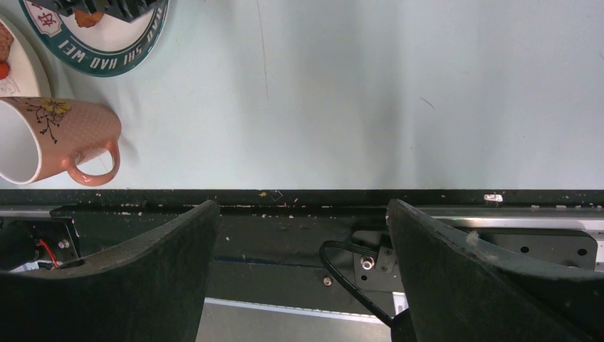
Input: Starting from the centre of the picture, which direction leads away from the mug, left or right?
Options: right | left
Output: right
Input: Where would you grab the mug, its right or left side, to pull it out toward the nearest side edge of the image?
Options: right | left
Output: left
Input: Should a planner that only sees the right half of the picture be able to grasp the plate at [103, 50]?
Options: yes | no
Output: no
